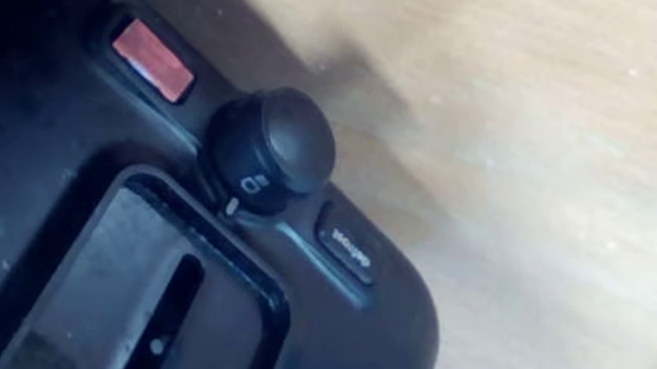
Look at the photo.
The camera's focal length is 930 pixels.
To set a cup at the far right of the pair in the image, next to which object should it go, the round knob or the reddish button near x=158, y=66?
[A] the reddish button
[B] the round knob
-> B
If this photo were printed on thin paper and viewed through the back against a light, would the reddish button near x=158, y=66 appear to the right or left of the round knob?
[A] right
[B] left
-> A
